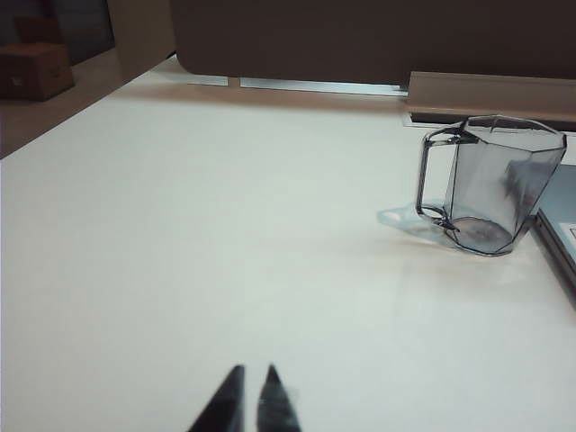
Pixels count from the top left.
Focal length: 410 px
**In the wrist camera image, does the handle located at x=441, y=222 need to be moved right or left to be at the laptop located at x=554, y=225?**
right

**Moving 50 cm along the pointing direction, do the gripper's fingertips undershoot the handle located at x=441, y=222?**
no

